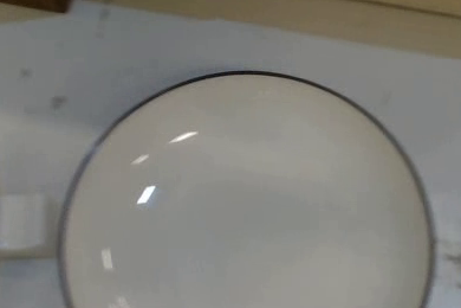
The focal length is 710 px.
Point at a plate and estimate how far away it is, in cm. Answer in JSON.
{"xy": [247, 206], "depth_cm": 38.5}
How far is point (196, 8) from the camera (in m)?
0.427
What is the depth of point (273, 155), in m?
0.390
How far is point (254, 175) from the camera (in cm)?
38.9
